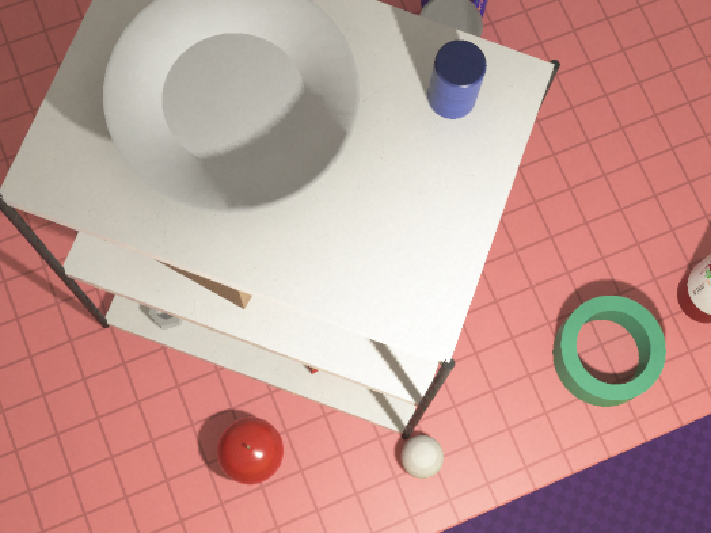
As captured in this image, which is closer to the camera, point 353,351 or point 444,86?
point 444,86

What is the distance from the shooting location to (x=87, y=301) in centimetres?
114.9

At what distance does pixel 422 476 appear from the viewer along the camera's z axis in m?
1.21

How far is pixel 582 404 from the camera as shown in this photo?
1.26 metres

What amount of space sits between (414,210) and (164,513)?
0.52 metres

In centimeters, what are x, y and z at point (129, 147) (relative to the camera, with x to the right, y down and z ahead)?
(-15.3, -8.1, 83.3)

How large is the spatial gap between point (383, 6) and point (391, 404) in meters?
0.49

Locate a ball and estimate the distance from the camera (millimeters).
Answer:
(422, 456), 1199 millimeters

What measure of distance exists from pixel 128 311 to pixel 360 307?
489mm

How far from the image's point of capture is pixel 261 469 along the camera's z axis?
3.882 ft

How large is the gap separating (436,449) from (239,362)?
217 millimetres

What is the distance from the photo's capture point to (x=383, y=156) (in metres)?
0.85

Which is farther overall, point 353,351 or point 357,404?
point 357,404

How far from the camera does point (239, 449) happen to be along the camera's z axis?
1.18m

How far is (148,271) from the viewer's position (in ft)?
3.43

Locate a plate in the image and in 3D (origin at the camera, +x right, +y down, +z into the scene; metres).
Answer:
(231,94), at (-0.087, -0.121, 0.856)

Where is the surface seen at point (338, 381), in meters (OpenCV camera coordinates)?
(-0.017, 0.117, 1.243)

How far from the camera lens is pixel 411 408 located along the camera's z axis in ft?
4.06
